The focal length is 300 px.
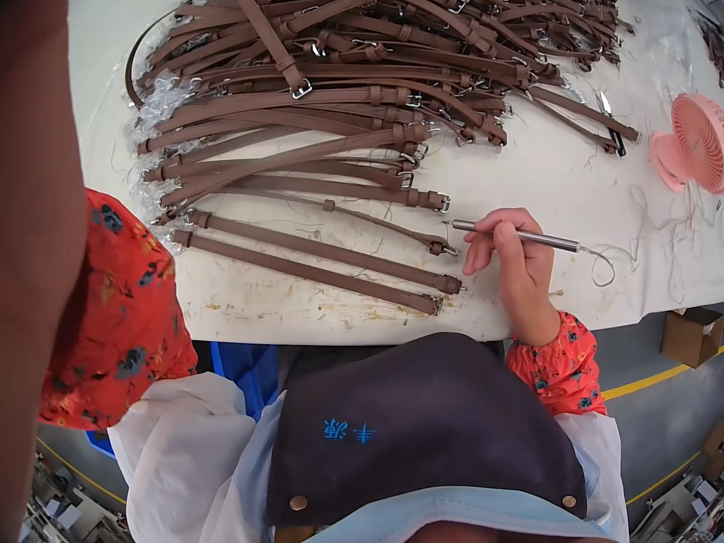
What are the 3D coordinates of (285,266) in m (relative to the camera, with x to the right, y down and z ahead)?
(-0.087, -0.006, 0.334)

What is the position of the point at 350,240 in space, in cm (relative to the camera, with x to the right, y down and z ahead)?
(-1.3, -3.4, 32.8)

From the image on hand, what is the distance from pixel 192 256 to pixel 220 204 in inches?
3.06

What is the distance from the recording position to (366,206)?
32.4 centimetres

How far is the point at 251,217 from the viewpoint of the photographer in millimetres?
332

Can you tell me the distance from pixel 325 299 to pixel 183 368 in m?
0.176

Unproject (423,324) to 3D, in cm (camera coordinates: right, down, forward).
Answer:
(7.0, 6.0, 32.9)

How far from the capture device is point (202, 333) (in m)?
0.342

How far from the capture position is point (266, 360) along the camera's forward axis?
808mm

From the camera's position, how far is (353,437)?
0.196 metres

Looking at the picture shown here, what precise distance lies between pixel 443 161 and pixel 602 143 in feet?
0.817

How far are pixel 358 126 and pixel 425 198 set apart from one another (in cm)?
10.8

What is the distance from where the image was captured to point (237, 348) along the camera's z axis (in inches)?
26.70

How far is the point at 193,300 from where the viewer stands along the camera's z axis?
1.118 feet

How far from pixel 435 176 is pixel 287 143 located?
173mm

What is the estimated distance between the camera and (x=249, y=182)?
0.319 metres

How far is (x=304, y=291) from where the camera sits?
0.334 meters

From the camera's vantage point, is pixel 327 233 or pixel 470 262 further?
pixel 327 233

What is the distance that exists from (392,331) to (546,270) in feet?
0.588

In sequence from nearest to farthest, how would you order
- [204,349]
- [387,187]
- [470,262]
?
[470,262]
[387,187]
[204,349]

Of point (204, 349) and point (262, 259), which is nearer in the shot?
point (262, 259)

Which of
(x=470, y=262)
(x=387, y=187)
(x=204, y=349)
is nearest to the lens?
(x=470, y=262)
